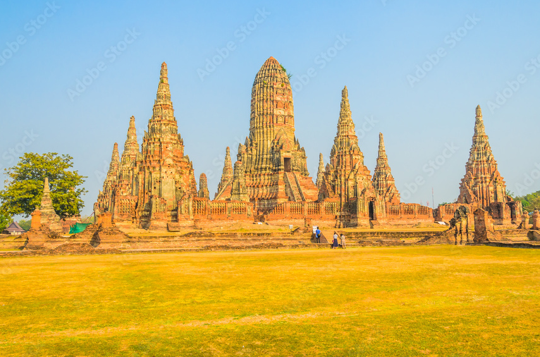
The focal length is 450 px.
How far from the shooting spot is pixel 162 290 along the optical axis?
10.9 metres

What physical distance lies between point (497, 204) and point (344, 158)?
1981 cm

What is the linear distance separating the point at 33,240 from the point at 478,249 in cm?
2391

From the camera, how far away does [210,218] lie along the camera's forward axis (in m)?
45.0

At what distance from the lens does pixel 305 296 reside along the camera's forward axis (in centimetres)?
997

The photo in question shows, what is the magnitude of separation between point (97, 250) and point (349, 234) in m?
17.8

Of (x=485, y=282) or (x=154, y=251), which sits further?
(x=154, y=251)

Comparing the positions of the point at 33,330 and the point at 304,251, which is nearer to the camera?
the point at 33,330

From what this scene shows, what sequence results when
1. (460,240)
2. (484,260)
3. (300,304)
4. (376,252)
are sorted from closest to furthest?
(300,304), (484,260), (376,252), (460,240)

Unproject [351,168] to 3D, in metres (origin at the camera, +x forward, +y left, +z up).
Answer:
(57.30, -10.27, 1.28)

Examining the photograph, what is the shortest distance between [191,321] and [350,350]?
9.70ft

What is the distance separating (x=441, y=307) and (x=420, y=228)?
138 feet

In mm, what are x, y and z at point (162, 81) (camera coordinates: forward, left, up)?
(51070, 12195, 10944)

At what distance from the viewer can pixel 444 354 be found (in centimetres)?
595

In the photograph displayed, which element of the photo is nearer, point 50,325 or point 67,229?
point 50,325

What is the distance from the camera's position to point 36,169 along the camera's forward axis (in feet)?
142

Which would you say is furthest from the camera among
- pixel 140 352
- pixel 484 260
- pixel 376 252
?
pixel 376 252

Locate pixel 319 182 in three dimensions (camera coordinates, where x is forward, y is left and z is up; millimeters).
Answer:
(65901, -7214, -641)

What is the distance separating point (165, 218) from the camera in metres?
44.4

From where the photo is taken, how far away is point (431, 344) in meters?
6.38

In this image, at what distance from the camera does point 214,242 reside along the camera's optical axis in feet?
87.8

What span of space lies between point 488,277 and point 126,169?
191ft

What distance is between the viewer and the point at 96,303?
30.8 ft
